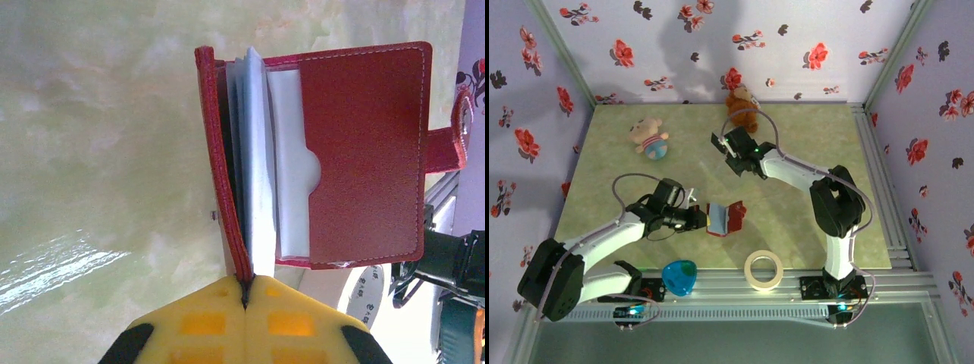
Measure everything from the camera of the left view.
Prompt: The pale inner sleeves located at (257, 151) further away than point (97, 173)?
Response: no

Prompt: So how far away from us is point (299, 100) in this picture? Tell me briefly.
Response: About 12.8 cm from the camera.

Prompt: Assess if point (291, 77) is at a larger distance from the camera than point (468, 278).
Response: no

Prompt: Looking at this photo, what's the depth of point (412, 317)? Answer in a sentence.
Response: I'd say 53.4 cm.

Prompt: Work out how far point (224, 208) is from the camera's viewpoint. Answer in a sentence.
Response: It's about 7.7 cm away.

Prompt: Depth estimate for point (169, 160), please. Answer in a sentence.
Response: Its depth is about 14.7 cm.

